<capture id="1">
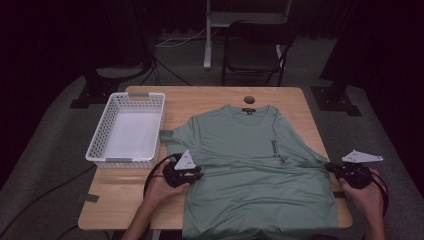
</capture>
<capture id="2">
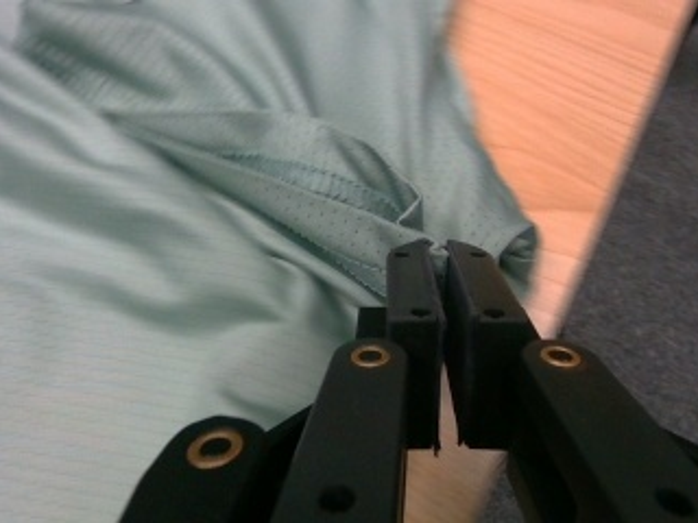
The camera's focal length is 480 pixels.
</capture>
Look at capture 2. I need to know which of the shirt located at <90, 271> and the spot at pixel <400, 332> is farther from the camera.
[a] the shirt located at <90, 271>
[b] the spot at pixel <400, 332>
[a]
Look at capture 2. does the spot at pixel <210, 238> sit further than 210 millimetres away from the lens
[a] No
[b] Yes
[a]
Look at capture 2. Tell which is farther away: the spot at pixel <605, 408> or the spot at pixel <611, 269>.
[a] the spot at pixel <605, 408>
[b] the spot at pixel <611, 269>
[b]
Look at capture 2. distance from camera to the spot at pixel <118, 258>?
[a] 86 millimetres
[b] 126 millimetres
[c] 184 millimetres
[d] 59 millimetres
[b]
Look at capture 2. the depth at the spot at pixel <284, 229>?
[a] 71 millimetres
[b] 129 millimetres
[b]
